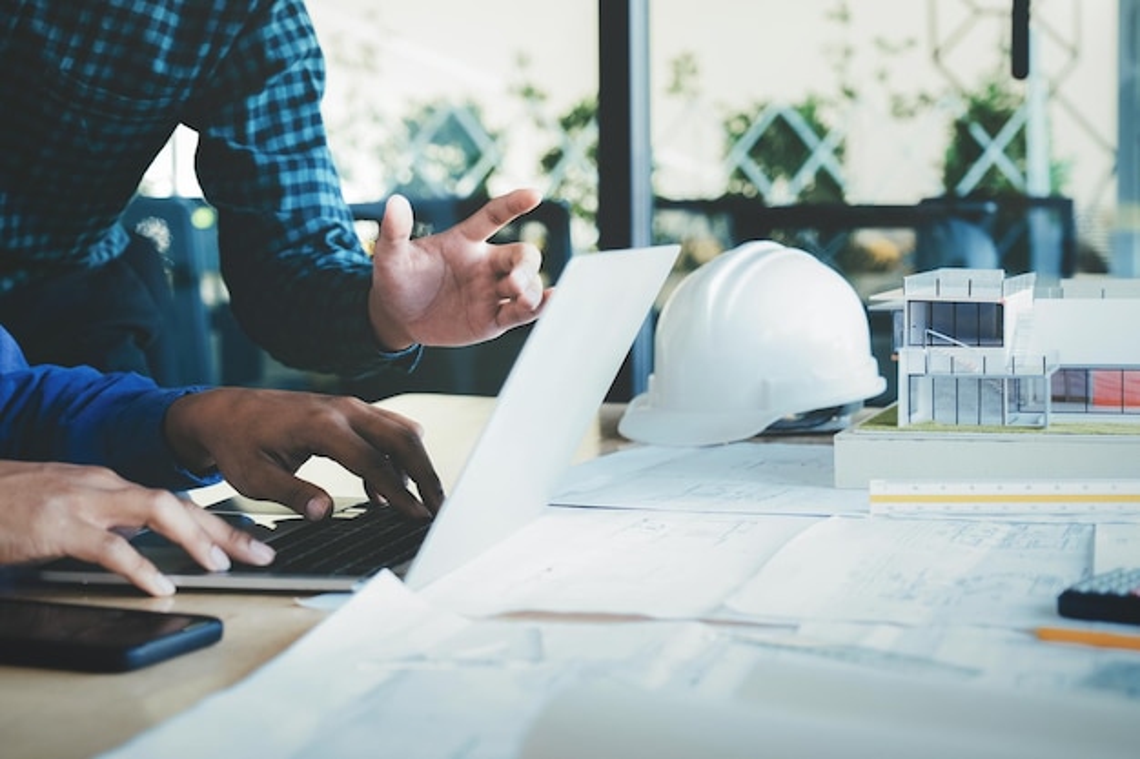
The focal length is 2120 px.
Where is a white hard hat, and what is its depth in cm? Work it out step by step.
Position in the image: (753, 348)
Edge pixels: (618, 426), (858, 297)
Apparent size = √((858 − 618)² + (426 − 297)²) = 272 px
Physical size ≈ 24.6 cm
Distance from the camera = focal length × physical size ÷ apparent size = 2120 × 24.6 ÷ 272 = 191.7 cm
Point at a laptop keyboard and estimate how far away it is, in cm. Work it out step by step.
Position in the image: (346, 545)
Edge pixels: (243, 565), (427, 532)
Apparent size = √((427 − 243)² + (565 − 532)²) = 187 px
Physical size ≈ 12.0 cm
Distance from the camera = focal length × physical size ÷ apparent size = 2120 × 12.0 ÷ 187 = 136.0 cm
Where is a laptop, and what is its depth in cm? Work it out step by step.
Position in the image: (488, 470)
Edge pixels: (40, 579), (674, 257)
Apparent size = √((674 − 40)² + (579 − 257)²) = 711 px
Physical size ≈ 44.4 cm
Distance from the camera = focal length × physical size ÷ apparent size = 2120 × 44.4 ÷ 711 = 132.4 cm
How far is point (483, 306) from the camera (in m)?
1.828
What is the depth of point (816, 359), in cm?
190.2
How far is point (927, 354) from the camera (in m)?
1.611
